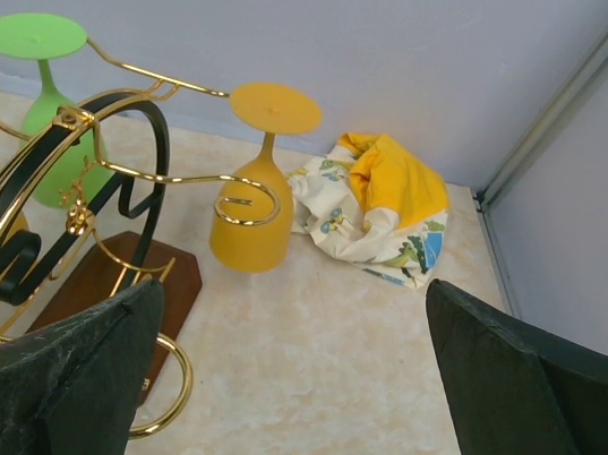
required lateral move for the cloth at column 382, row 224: Right
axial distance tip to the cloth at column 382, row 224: 0.285 m
